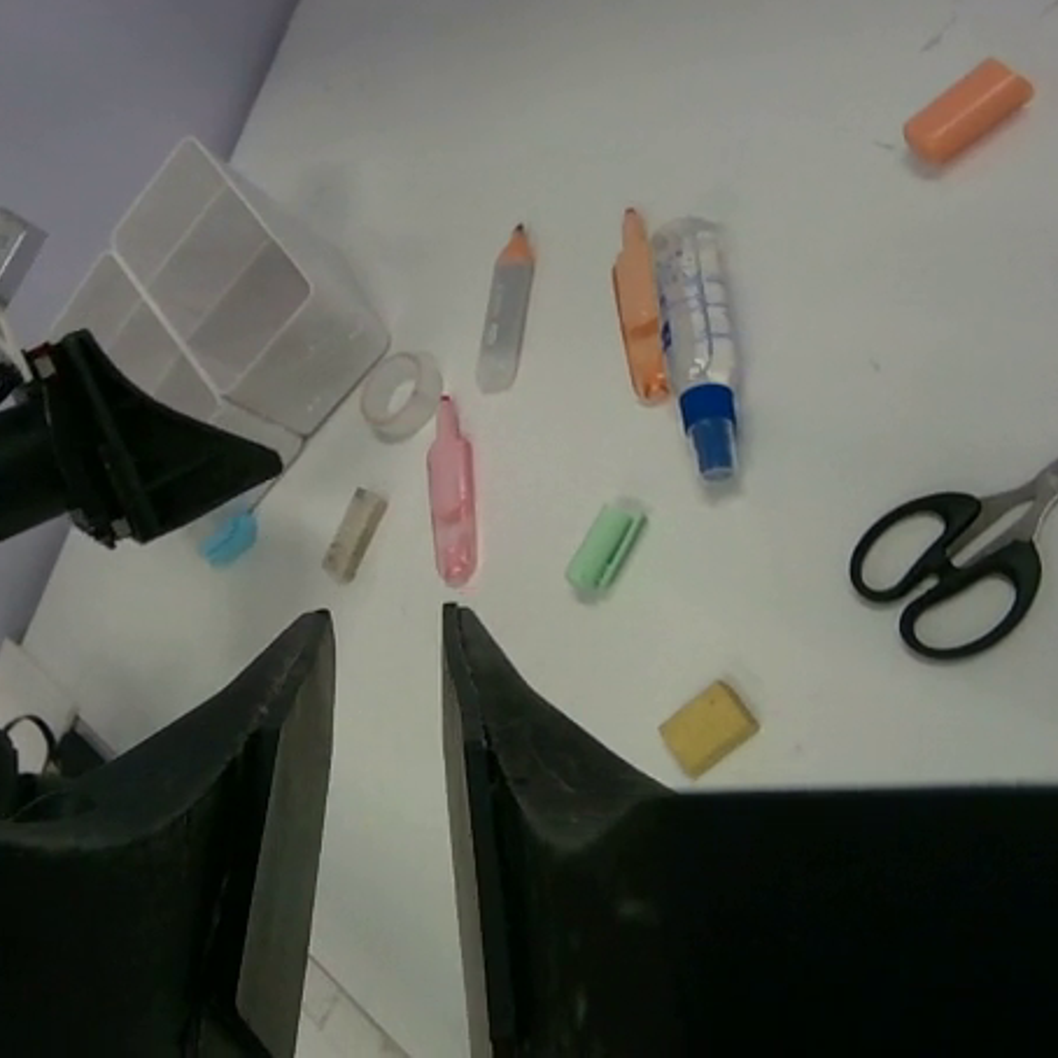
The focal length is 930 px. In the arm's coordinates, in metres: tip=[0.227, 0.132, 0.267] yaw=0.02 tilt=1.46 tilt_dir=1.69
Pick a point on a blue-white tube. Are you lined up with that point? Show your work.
Blue-white tube: at (686, 243)
Going straight down, the gripper lands at: (905, 841)
Error right in the image: about -0.015 m
Error up in the image: about 0.263 m
Image right, in the arm's axes = (cos(yaw), sin(yaw)) = (cos(0.02), sin(0.02)) = (1.000, 0.020)
Image up, in the arm's axes = (-sin(yaw), cos(yaw)) = (-0.020, 1.000)
Move = error right * image right + error up * image up = -0.015 * (1.000, 0.020) + 0.263 * (-0.020, 1.000) = (-0.020, 0.263) m
Target = tip + move = (0.227, 0.132) + (-0.020, 0.263) = (0.207, 0.395) m
Distance to move = sqrt((-0.020)^2 + 0.263^2) = 0.264 m
Lined up (within 0.02 m)? 0.264 >= 0.02, so no
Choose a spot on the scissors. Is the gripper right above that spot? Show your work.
Scissors: at (1007, 558)
Going straight down, the gripper lands at: (905, 841)
Error right in the image: about 0.059 m
Error up in the image: about 0.082 m
Image right, in the arm's axes = (cos(yaw), sin(yaw)) = (cos(0.02), sin(0.02)) = (1.000, 0.020)
Image up, in the arm's axes = (-sin(yaw), cos(yaw)) = (-0.020, 1.000)
Move = error right * image right + error up * image up = 0.059 * (1.000, 0.020) + 0.082 * (-0.020, 1.000) = (0.057, 0.083) m
Target = tip + move = (0.227, 0.132) + (0.057, 0.083) = (0.284, 0.215) m
Distance to move = sqrt(0.057^2 + 0.083^2) = 0.101 m
Lined up (within 0.02 m)? 0.101 >= 0.02, so no
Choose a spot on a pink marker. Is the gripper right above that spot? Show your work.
Pink marker: at (453, 492)
Going straight down, the gripper lands at: (905, 841)
Error right in the image: about -0.174 m
Error up in the image: about 0.203 m
Image right, in the arm's axes = (cos(yaw), sin(yaw)) = (cos(0.02), sin(0.02)) = (1.000, 0.020)
Image up, in the arm's axes = (-sin(yaw), cos(yaw)) = (-0.020, 1.000)
Move = error right * image right + error up * image up = -0.174 * (1.000, 0.020) + 0.203 * (-0.020, 1.000) = (-0.178, 0.200) m
Target = tip + move = (0.227, 0.132) + (-0.178, 0.200) = (0.049, 0.332) m
Distance to move = sqrt((-0.178)^2 + 0.200^2) = 0.268 m
Lined up (within 0.02 m)? 0.268 >= 0.02, so no
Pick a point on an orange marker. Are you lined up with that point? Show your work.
Orange marker: at (991, 92)
Going straight down, the gripper lands at: (905, 841)
Error right in the image: about 0.113 m
Error up in the image: about 0.258 m
Image right, in the arm's axes = (cos(yaw), sin(yaw)) = (cos(0.02), sin(0.02)) = (1.000, 0.020)
Image up, in the arm's axes = (-sin(yaw), cos(yaw)) = (-0.020, 1.000)
Move = error right * image right + error up * image up = 0.113 * (1.000, 0.020) + 0.258 * (-0.020, 1.000) = (0.108, 0.260) m
Target = tip + move = (0.227, 0.132) + (0.108, 0.260) = (0.335, 0.392) m
Distance to move = sqrt(0.108^2 + 0.260^2) = 0.282 m
Lined up (within 0.02 m)? 0.282 >= 0.02, so no
